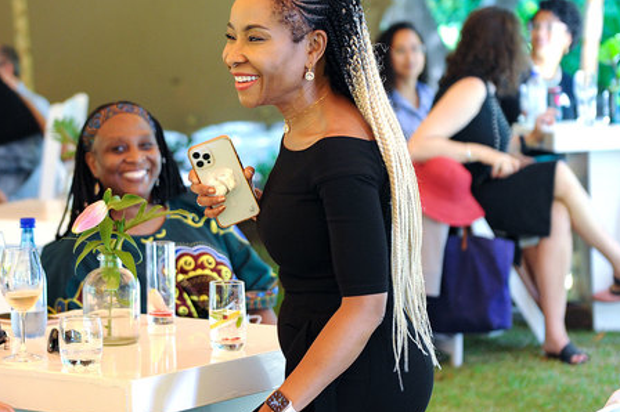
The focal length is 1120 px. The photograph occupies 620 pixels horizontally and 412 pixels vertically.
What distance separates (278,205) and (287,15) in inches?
13.9

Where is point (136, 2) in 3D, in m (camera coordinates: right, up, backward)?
(-1.44, 1.70, -9.27)

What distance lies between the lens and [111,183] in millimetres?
3333

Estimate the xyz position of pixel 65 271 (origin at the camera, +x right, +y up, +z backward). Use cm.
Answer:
(-68, -18, -311)

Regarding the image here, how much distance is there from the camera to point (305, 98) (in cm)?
213

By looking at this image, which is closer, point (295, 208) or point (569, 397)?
point (295, 208)

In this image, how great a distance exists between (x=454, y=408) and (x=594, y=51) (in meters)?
4.28

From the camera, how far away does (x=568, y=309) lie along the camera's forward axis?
5.99 meters

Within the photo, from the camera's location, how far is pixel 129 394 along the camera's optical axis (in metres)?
2.03

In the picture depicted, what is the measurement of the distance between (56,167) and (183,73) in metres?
3.50

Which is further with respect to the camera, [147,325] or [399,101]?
[399,101]

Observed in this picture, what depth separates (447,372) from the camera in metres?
5.11

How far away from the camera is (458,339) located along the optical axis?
207 inches

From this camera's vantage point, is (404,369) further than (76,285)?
No

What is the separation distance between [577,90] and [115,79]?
486 centimetres

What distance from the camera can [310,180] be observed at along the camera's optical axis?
2054 millimetres

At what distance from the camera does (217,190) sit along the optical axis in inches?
91.2

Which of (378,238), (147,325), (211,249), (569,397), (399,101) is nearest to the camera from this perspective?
(378,238)

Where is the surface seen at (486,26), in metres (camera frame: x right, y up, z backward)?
(0.80, 0.82, -5.23)

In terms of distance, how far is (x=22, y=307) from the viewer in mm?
2307

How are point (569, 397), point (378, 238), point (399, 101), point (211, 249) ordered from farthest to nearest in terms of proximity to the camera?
1. point (399, 101)
2. point (569, 397)
3. point (211, 249)
4. point (378, 238)

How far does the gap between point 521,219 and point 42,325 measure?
3373mm

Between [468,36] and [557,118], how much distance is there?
3.52 feet
